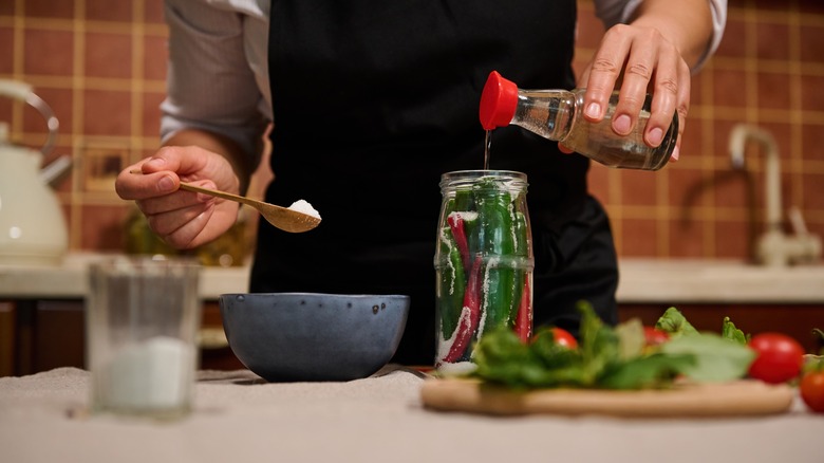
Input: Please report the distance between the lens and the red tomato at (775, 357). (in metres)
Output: 1.04 metres
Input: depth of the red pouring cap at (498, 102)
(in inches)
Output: 47 inches
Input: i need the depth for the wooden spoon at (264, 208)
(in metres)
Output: 1.27 metres
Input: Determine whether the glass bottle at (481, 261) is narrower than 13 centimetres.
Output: Yes
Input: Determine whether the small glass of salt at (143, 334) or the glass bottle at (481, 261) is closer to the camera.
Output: The small glass of salt
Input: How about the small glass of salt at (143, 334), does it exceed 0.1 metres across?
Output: No
